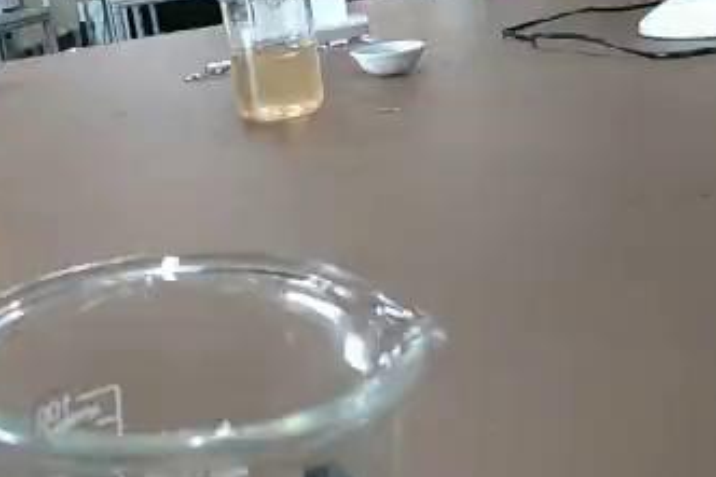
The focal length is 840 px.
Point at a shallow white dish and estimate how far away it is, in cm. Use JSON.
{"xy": [387, 57], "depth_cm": 74.5}
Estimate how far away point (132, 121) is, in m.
0.75
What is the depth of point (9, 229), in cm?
46.4
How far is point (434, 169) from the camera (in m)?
0.45
